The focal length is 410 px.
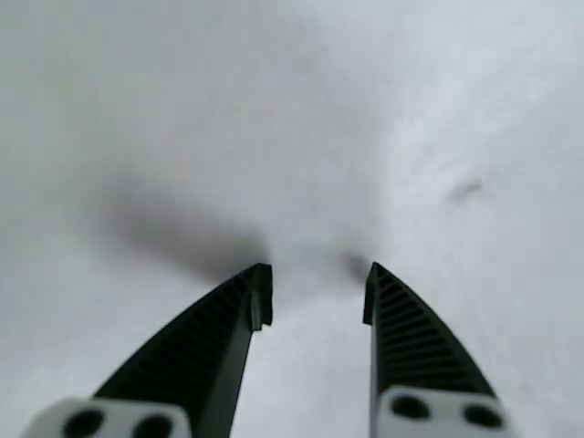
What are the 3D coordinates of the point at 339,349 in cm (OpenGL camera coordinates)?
(1.5, -4.1, -12.9)

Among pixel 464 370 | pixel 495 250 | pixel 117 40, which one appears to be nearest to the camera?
pixel 464 370

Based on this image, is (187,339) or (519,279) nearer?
(187,339)

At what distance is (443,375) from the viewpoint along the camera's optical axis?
8.4cm

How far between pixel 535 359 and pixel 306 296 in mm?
82

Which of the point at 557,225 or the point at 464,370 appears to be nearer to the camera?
the point at 464,370

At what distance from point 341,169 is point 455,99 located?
3.9cm

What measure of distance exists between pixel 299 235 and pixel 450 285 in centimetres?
5.1

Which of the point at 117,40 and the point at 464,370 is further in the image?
the point at 117,40

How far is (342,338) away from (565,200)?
0.082 m

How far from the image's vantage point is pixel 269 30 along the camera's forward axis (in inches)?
4.34

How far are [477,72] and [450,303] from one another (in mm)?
70

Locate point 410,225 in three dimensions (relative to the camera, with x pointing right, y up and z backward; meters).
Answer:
(0.036, -0.002, -0.125)

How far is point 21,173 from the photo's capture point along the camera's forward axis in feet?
0.359

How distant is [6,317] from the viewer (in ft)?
0.380

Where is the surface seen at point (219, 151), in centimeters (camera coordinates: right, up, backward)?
(-2.0, 1.9, -11.4)

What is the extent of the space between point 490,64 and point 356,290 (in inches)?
3.01

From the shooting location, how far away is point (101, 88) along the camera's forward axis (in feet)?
0.355

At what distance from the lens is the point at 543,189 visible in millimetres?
128

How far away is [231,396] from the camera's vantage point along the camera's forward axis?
9.7 cm

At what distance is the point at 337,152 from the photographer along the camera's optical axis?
0.388 ft

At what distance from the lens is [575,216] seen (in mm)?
131

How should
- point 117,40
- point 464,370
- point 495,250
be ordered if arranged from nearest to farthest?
point 464,370 < point 117,40 < point 495,250
